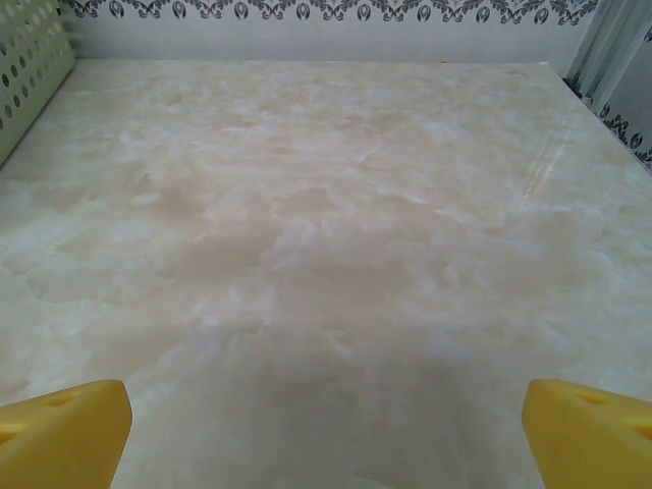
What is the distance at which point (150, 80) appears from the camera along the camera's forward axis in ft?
1.209

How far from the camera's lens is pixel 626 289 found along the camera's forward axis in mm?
219

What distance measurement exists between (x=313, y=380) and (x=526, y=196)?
0.637 feet

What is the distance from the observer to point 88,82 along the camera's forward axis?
36.5 cm

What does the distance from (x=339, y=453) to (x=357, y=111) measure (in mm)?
270

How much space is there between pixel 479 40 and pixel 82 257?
414 mm

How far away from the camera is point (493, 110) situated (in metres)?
0.350

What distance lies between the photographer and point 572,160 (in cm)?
30.1

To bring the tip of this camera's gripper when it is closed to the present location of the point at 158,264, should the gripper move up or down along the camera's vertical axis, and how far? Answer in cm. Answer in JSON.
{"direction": "up", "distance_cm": 2.7}

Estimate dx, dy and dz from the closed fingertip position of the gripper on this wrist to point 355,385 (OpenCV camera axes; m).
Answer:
(0.012, 0.026, 0.086)

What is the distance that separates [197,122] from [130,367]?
21.1cm

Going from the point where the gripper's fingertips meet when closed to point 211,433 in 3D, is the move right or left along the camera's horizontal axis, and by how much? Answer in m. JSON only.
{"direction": "left", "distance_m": 0.048}

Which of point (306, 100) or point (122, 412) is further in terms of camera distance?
point (306, 100)

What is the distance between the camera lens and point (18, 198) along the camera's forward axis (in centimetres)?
25.7

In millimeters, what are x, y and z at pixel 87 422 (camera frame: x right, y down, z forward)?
(-47, 34, 78)

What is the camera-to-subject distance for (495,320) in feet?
0.669

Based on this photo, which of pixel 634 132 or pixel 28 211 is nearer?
pixel 28 211

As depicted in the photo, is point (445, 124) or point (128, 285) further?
point (445, 124)

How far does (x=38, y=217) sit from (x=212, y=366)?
158 millimetres

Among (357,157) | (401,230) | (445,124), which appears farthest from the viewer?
(445,124)

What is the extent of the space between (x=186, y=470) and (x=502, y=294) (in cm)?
17.2

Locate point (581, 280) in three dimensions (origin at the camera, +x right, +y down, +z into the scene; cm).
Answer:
(14.3, 1.8, 22.3)

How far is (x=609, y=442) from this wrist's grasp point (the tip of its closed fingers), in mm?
54

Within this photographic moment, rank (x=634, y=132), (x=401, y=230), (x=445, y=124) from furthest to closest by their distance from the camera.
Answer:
(x=634, y=132) > (x=445, y=124) > (x=401, y=230)

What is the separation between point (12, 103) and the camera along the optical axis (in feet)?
0.940

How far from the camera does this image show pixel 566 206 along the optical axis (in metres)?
0.266

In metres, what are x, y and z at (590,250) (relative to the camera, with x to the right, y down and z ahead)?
(0.159, 0.001, 0.239)
